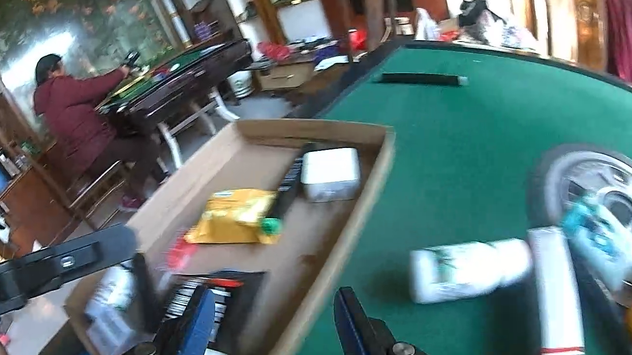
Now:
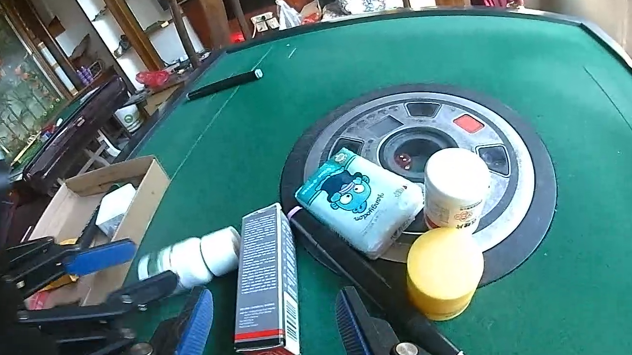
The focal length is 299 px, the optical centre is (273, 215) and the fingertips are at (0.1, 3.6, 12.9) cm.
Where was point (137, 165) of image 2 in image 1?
[366, 130]
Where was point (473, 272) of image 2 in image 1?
out of view
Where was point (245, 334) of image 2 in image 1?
[557, 348]
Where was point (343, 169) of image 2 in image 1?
[593, 212]
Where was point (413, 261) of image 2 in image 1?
out of view
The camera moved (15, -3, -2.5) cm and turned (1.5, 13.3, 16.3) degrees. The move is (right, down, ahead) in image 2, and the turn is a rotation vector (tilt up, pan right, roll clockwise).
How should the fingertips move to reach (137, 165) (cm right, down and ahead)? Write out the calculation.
Match in image 1: (366, 130)
Lens distortion: too large to triangulate
Depth ≈ 31.4 cm
Right of the camera ≈ -15.5 cm
Down from the camera ≈ -5.7 cm
From the fingertips = (right, down, depth) - fingertips = (-15.5, -5.7, 31.4) - (0.1, 3.6, 12.9) = (-15.6, -9.3, 18.5) cm
Between the fingers? no
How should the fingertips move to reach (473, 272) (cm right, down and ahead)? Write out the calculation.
Match in image 1: out of view, so can't triangulate
Depth ≈ 11.2 cm
Right of the camera ≈ 9.1 cm
Down from the camera ≈ 2.6 cm
From the fingertips = (right, down, depth) - fingertips = (9.1, 2.6, 11.2) - (0.1, 3.6, 12.9) = (9.0, -1.0, -1.7) cm
Between the fingers? no
